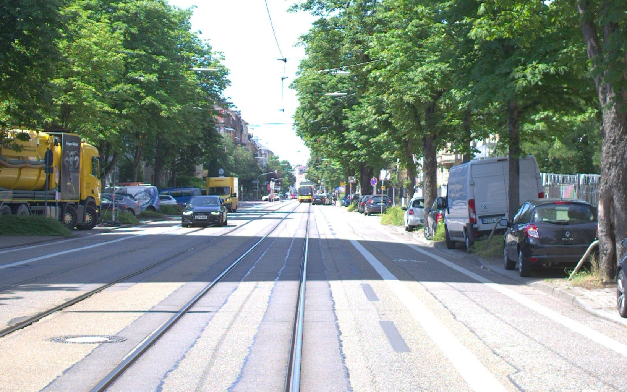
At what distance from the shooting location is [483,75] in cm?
3152

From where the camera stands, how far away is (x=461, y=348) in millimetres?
12853

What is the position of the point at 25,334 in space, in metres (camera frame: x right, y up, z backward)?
(-2.97, -1.42, -13.52)

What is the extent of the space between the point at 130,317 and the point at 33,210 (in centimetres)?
3335

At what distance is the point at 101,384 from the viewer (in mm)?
10180

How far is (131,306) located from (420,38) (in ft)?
110

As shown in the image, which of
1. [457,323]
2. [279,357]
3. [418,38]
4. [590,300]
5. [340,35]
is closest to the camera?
[279,357]

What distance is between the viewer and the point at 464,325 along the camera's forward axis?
15.3m

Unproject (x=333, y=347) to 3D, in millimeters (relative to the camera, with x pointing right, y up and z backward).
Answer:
(199, -1469, -12751)

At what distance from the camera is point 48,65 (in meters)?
44.5

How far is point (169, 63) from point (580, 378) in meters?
62.9

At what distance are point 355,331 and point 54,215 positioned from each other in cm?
3303

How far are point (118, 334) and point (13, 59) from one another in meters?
29.1

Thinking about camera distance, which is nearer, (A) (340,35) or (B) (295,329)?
(B) (295,329)

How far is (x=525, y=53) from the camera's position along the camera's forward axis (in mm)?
29675

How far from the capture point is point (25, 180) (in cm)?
4800

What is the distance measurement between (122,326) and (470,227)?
22632 mm

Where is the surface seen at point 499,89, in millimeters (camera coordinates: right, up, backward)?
(4205, 2388, -29481)

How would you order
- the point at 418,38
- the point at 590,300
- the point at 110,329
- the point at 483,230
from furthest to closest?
the point at 418,38 > the point at 483,230 > the point at 590,300 > the point at 110,329

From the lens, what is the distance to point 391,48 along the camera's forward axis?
49.0 m

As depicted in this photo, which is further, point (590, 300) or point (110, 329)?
point (590, 300)

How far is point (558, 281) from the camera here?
2240 cm

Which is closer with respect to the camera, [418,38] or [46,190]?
[418,38]
